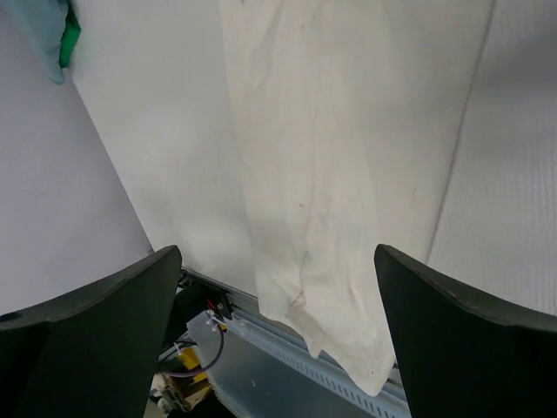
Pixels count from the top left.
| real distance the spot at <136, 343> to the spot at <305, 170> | 0.248 m |
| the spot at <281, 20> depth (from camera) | 0.269 m |
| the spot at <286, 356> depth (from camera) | 0.555 m |
